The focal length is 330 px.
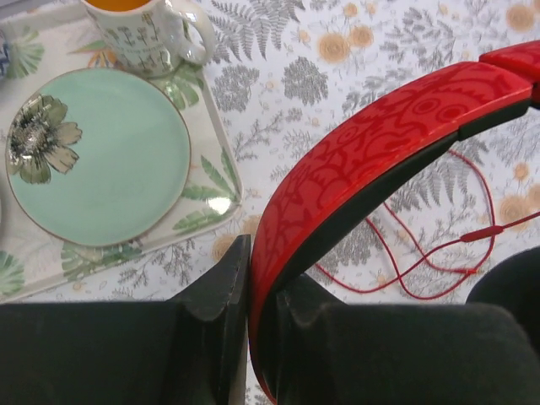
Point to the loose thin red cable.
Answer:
(484,233)

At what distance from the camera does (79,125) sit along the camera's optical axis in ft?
1.232

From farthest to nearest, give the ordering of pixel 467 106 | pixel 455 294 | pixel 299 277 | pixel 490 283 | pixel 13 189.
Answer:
pixel 455 294 > pixel 13 189 > pixel 490 283 > pixel 299 277 > pixel 467 106

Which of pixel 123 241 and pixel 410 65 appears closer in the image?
pixel 123 241

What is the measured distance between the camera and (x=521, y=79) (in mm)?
75

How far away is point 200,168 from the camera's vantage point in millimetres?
394

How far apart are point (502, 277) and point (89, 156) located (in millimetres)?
393

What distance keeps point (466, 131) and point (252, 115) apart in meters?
0.352

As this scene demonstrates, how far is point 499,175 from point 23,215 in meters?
0.584

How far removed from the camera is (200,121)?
15.68 inches

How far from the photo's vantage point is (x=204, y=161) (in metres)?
0.395

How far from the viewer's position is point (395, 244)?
0.407m

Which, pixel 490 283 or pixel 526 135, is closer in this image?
pixel 490 283

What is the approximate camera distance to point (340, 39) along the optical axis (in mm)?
423

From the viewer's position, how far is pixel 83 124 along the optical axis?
1.234ft

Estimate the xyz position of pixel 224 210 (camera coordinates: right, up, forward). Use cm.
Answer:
(-4.6, -0.6, 39.3)

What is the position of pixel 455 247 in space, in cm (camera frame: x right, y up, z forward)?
(24.1, -5.3, 41.2)
